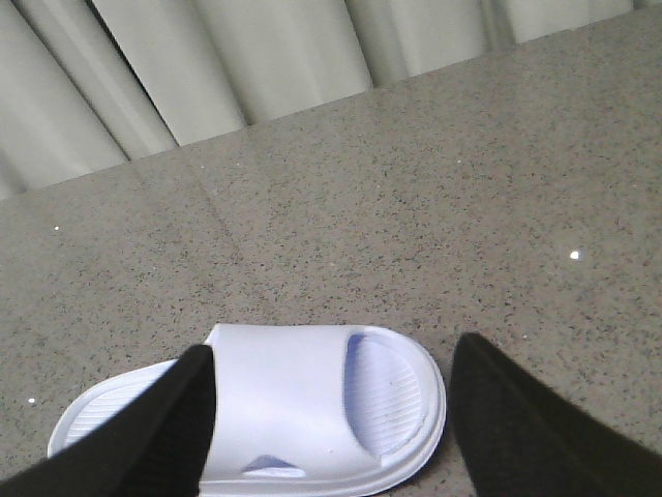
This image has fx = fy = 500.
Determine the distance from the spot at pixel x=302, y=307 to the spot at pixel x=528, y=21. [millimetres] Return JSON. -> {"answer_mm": 425}
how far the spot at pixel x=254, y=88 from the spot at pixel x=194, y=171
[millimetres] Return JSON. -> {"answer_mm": 134}
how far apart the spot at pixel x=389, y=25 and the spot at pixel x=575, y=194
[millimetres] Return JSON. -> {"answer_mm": 318}
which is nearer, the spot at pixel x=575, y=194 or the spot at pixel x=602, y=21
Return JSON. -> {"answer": "spot at pixel x=575, y=194"}
